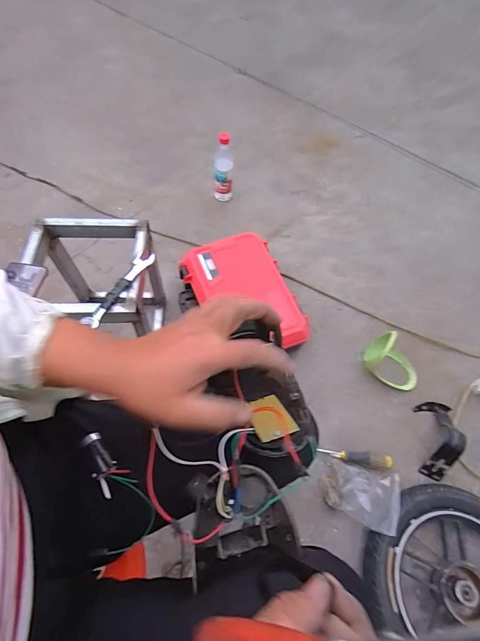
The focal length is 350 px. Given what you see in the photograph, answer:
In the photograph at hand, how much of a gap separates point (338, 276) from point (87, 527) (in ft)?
3.17

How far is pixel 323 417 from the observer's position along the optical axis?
905 millimetres

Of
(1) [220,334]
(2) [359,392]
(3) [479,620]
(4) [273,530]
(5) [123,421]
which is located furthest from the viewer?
(2) [359,392]

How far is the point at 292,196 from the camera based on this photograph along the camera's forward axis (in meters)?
1.32

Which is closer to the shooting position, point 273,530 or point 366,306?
point 273,530

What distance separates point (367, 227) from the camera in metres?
1.26

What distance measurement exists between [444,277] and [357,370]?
0.48 meters

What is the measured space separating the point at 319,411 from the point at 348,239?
0.63m

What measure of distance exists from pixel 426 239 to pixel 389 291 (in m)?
0.31

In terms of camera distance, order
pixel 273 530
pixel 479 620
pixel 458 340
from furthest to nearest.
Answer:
pixel 458 340 → pixel 479 620 → pixel 273 530

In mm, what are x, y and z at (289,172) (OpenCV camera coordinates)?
(201, -607, 1407)

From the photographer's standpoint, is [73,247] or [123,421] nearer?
[123,421]

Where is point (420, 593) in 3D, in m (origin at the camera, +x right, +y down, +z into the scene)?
(0.365, 0.552, 0.732)

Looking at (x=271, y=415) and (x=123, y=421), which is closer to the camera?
(x=271, y=415)

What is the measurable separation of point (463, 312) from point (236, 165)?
995 mm

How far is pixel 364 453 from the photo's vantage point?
838 mm

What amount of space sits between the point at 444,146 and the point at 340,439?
147.0 cm

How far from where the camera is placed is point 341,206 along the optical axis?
1316 mm

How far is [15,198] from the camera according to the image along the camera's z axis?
1252 mm

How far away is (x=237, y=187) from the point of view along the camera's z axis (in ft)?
4.50

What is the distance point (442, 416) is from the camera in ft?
2.95

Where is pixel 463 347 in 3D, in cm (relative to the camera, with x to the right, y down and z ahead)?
(66.0, 7.8, 104.4)

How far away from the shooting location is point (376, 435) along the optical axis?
884 millimetres
